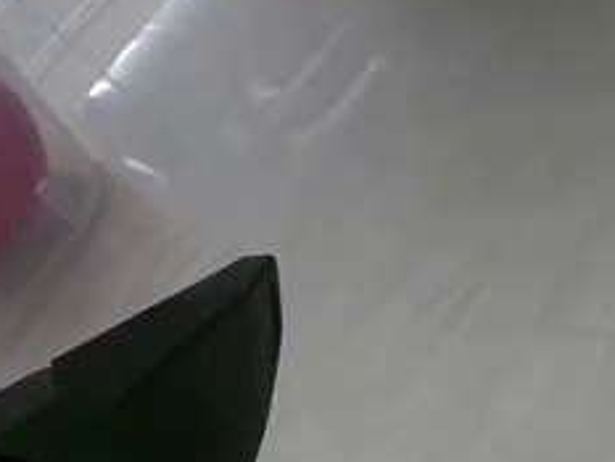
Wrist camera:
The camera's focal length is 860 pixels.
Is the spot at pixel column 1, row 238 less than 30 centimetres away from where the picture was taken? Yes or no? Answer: Yes
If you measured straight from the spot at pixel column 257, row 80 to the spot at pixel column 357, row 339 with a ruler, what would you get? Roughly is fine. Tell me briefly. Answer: My estimate is 10 centimetres.
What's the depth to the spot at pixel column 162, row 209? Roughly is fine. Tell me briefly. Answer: Roughly 27 centimetres from the viewpoint.
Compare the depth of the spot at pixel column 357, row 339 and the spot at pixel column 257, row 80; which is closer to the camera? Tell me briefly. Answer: The spot at pixel column 357, row 339, it seems.
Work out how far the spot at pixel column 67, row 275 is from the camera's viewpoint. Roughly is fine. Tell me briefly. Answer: It's about 27 centimetres away.
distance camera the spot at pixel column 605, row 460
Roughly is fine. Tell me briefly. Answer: Roughly 18 centimetres.
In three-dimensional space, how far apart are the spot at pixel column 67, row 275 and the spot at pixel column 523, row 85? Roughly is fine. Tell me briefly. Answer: Looks like 14 centimetres.
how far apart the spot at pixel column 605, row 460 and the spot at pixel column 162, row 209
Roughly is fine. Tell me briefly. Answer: Roughly 15 centimetres in a straight line.
